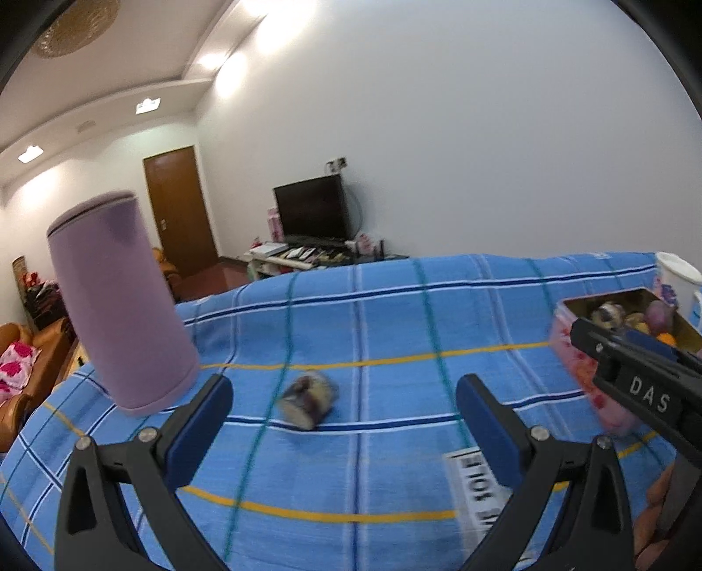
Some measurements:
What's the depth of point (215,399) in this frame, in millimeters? That's 89 millimeters.
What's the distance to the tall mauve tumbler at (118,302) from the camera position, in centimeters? Around 18.8 centimeters.
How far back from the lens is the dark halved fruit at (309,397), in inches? Roughly 7.5 inches from the viewpoint.
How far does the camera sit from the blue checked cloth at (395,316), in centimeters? Around 28.5 centimeters.
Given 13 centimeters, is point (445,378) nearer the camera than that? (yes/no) no
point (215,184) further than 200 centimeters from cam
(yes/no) yes
